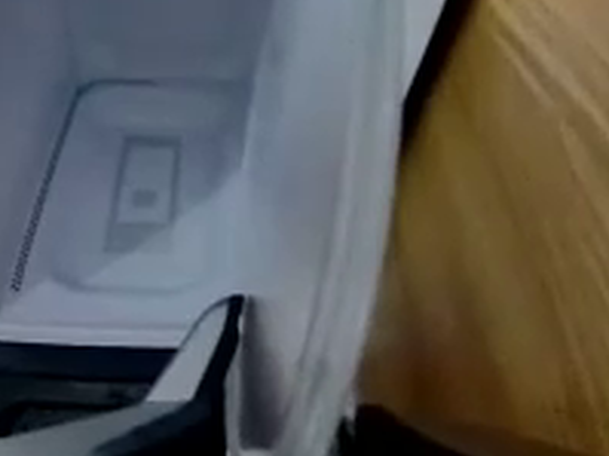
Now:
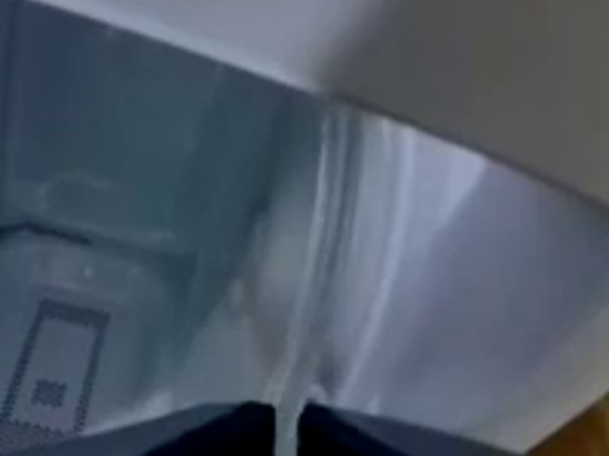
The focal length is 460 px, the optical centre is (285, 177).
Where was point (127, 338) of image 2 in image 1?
[199, 148]
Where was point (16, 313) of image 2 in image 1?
[106, 148]
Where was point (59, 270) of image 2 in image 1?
[135, 111]
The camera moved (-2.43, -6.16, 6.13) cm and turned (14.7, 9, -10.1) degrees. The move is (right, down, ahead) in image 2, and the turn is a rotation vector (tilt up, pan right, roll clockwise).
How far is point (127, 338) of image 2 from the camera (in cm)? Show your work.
Match in image 1: (199, 148)
Lens distortion: too large to triangulate
Estimated depth ≈ 33.2 cm
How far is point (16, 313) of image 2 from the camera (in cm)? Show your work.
Match in image 1: (106, 148)
Lens distortion: too large to triangulate
Estimated depth ≈ 30.3 cm
